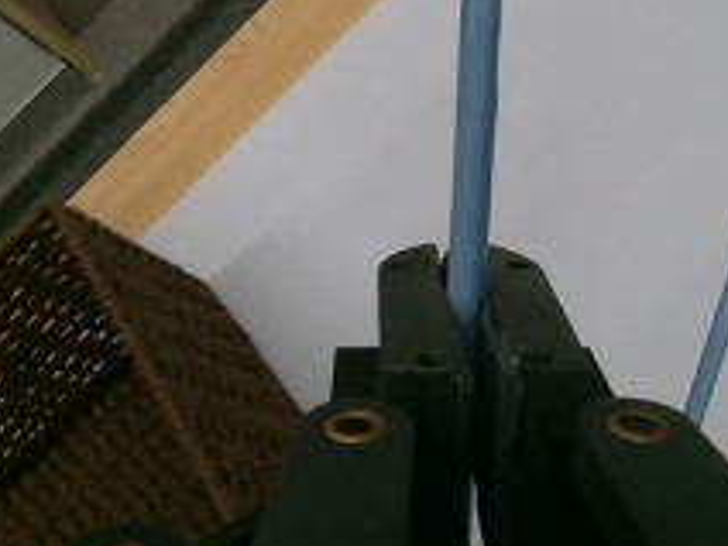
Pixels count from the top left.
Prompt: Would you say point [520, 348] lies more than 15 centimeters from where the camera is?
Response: No

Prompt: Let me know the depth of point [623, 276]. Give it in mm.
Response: Approx. 338 millimeters

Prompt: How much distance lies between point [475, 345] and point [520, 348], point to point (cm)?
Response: Approx. 1.3 centimeters

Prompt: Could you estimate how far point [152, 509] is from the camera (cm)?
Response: Approx. 39.3 centimeters

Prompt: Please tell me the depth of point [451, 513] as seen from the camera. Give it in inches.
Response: Approx. 3.3 inches

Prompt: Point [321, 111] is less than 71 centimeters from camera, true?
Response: Yes

